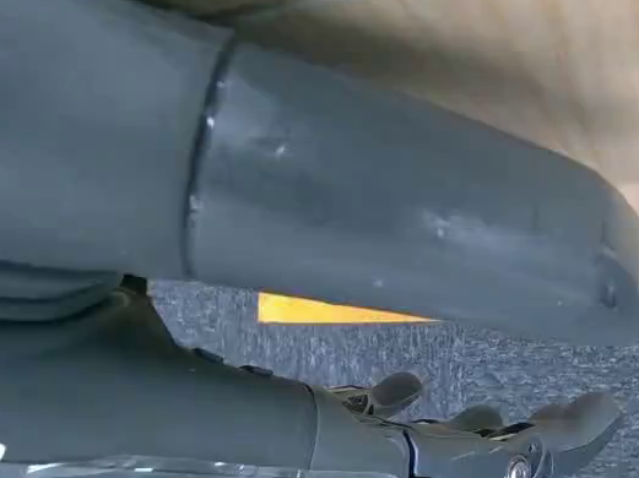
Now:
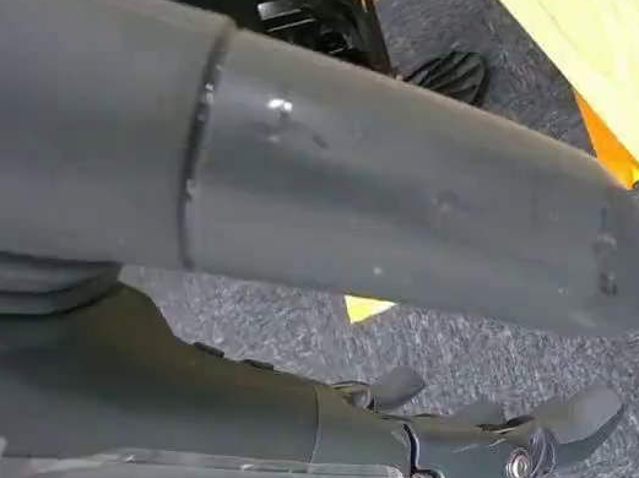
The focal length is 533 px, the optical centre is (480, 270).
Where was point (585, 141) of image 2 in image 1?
hidden
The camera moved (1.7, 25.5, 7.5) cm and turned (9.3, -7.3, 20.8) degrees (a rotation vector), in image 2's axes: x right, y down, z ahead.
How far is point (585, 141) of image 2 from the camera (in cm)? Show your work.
Same point in image 1: hidden, so can't triangulate
Estimated depth ~ 71.4 cm
